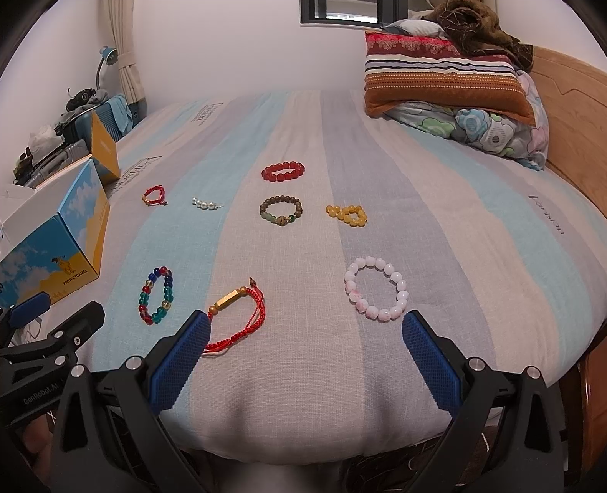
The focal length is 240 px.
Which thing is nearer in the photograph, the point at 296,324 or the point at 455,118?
the point at 296,324

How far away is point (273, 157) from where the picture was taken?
0.486m

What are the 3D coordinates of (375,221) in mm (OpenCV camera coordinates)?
(96, -34, 308)

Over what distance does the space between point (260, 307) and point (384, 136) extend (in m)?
0.625

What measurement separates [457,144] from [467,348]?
760 millimetres

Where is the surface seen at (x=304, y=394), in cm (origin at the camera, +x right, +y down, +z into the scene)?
(0.0, 11.6, 16.0)

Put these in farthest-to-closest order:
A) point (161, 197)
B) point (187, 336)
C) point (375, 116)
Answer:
point (375, 116) > point (161, 197) > point (187, 336)

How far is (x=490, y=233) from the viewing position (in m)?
0.286

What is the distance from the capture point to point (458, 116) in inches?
23.82

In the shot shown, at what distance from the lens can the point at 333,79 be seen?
1.009m

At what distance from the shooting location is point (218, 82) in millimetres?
1003

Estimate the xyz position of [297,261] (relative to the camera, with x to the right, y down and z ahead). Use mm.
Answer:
(-6, 17, 259)

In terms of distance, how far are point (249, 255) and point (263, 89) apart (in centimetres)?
115.9

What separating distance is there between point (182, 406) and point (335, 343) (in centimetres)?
14.7

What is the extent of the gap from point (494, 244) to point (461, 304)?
0.476 ft

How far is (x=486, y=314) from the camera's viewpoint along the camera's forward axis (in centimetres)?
19.3

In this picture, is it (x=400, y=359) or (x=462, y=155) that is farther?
(x=462, y=155)

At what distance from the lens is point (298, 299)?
0.225 meters

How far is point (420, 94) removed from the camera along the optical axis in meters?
0.633

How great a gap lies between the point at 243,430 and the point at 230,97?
1.318 metres

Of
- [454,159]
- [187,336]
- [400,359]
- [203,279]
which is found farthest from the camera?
[454,159]

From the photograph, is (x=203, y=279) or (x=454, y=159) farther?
(x=454, y=159)

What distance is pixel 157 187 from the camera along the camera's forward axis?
1.300 ft
